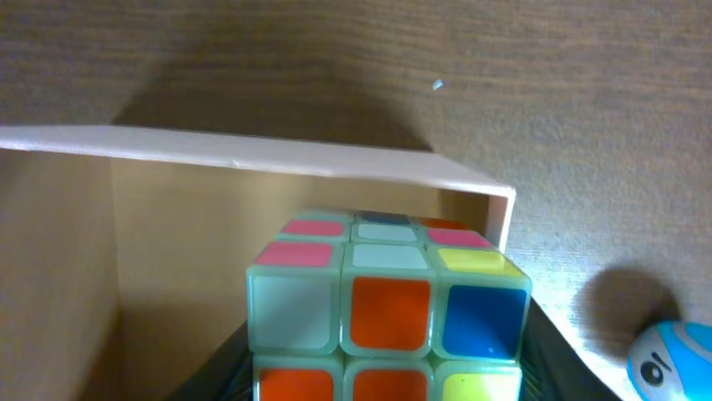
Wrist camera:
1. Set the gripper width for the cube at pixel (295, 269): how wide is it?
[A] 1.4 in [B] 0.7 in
B
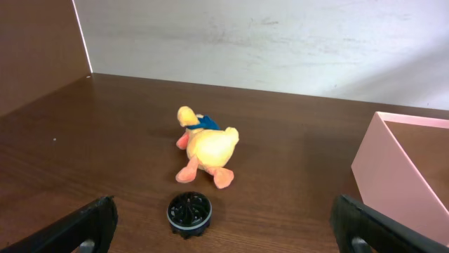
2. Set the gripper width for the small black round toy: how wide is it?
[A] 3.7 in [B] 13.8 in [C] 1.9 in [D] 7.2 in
C
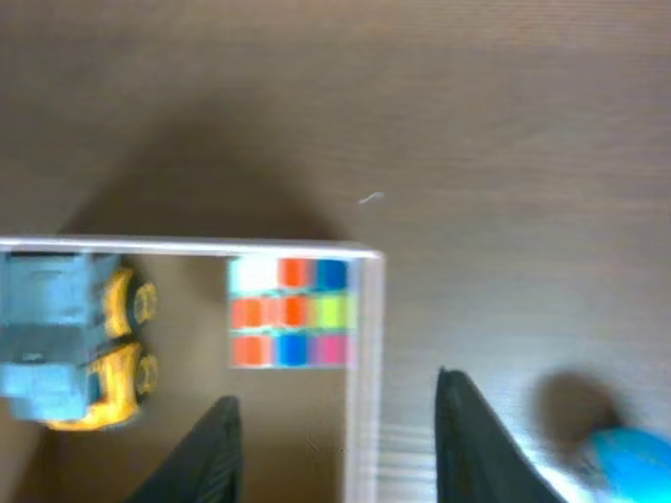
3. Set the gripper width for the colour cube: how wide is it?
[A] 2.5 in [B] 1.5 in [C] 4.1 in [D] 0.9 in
A
